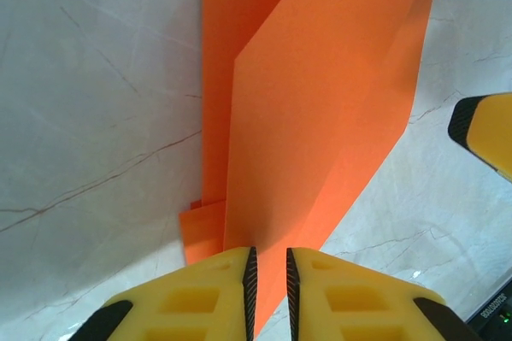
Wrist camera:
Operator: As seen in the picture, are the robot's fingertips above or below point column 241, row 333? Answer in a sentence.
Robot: The robot's fingertips appear above point column 241, row 333 in the picture.
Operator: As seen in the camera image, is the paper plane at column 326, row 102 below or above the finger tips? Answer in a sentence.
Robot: The paper plane at column 326, row 102 appears above the finger tips in the camera image.
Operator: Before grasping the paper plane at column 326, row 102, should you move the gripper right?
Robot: yep
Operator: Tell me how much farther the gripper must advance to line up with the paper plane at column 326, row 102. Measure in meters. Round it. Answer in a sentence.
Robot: Moving straight along its axis, the tool tip reaches the level of the paper plane at column 326, row 102 after 0.03m.
